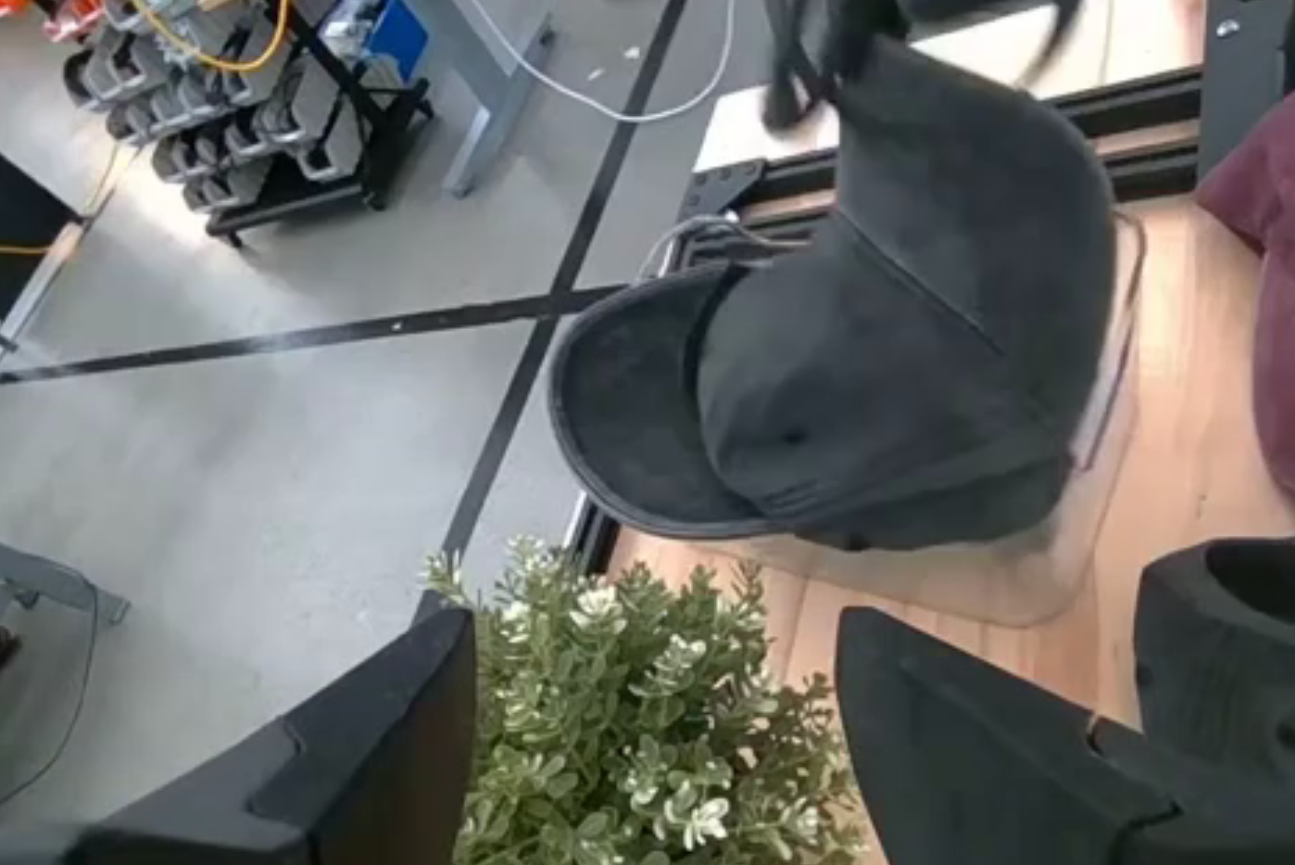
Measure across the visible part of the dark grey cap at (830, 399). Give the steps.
Actual size ≈ 21.0 cm
Endpoints: (682, 535), (1093, 158)
Size in the image = √((1093 − 682)² + (535 − 158)²) = 558 px
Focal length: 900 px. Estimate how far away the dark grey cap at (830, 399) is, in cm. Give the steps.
Distance from the camera = focal length × actual size ÷ size in the image = 900 × 21.0 ÷ 558 = 33.9 cm
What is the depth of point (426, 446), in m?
2.248
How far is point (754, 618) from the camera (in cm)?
30.4
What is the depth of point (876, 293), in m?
0.346
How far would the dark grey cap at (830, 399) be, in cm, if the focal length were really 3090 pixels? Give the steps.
Distance from the camera = focal length × actual size ÷ size in the image = 3090 × 21.0 ÷ 558 = 116.3 cm
